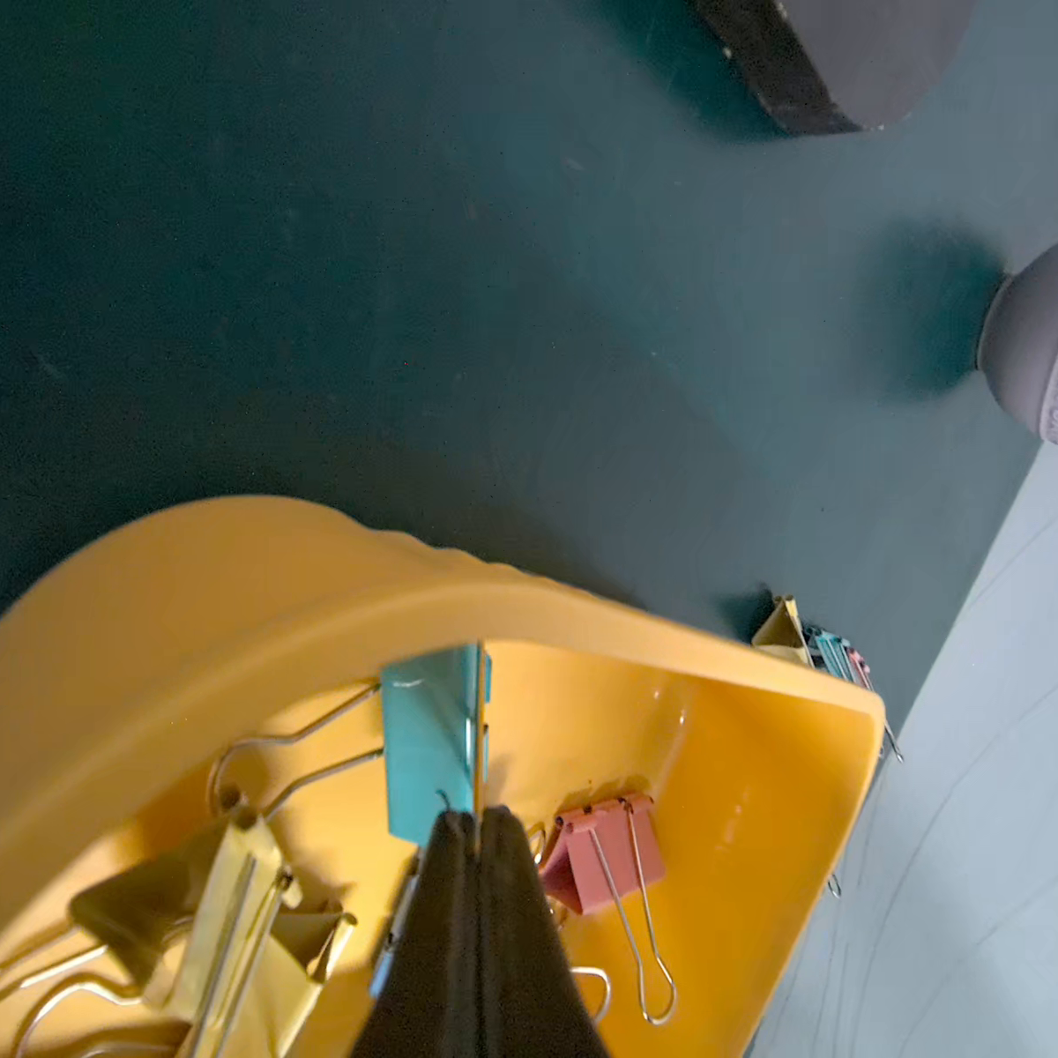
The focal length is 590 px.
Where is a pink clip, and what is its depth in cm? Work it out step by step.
Pixel: (574, 879)
Endpoints: (587, 806), (614, 900)
Apparent span = √((614 - 587)² + (900 - 806)²) = 98 px
Physical span ≈ 3.3 cm
Depth = focal length · physical span / apparent span = 590 · 3.3 / 98 = 19.9 cm
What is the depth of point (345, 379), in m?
0.110
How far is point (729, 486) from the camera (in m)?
0.206
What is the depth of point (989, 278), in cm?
30.1
